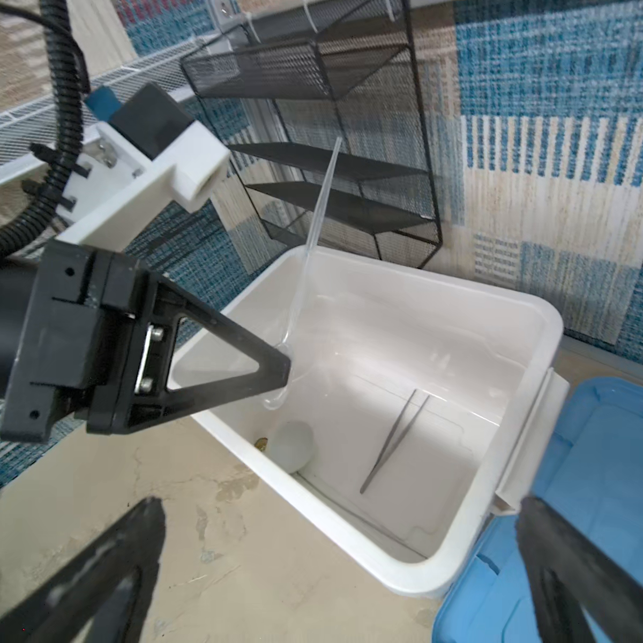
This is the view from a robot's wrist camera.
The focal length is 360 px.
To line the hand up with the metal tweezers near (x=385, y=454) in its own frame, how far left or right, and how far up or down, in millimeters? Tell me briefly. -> Go 55 mm to the right and 240 mm down.
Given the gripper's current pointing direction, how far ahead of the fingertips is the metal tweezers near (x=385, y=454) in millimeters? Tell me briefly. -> 252 mm ahead.
